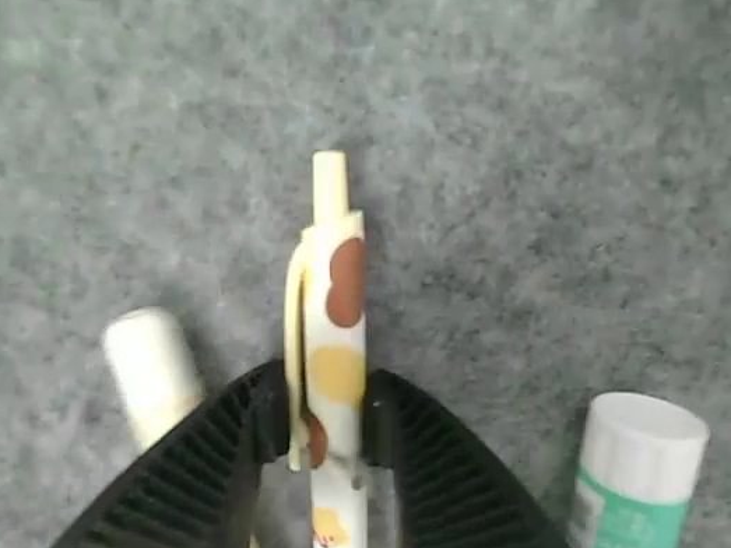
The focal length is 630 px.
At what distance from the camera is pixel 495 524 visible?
0.286 ft

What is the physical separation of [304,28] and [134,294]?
56 mm

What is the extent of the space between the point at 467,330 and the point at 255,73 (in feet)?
0.199

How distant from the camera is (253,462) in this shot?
101 millimetres

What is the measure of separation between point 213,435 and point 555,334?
67 millimetres

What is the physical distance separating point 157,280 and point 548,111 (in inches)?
3.01

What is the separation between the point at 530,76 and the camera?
0.111 m

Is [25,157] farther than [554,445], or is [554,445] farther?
[554,445]

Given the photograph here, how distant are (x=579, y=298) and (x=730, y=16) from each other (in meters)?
0.055

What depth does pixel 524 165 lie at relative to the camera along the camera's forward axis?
0.114 metres

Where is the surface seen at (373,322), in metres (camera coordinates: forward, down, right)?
(0.120, 0.009, 0.002)

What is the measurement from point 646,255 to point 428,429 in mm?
54

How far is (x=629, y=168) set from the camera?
11.6 centimetres

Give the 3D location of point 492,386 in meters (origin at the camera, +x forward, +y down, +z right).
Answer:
(0.125, 0.022, 0.025)

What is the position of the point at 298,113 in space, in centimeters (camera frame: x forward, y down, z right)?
(11.0, -2.8, -1.2)

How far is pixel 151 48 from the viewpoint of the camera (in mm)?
106

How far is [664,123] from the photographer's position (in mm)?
114

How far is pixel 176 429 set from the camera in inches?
3.92

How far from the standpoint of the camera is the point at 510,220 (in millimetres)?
117
